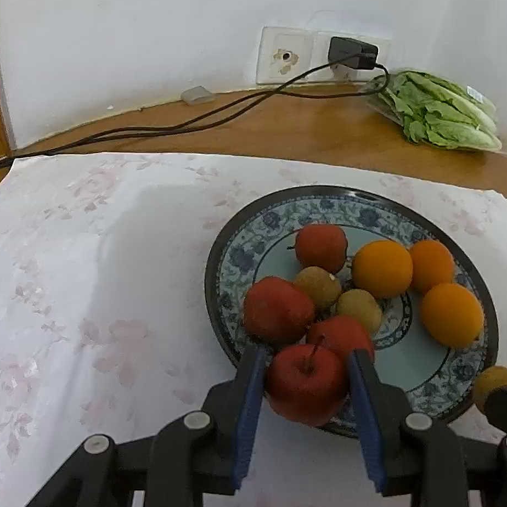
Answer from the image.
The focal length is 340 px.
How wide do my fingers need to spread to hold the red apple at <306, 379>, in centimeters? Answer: ~2.9 centimeters
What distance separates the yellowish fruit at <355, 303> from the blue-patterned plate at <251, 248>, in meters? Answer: ~0.072 meters
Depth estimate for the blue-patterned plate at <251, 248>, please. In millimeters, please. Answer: ~199 millimeters
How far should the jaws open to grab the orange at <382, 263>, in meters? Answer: ~0.035 meters
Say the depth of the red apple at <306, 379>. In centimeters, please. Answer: ~11.1 centimeters
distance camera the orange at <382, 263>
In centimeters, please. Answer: ~18.2 centimeters
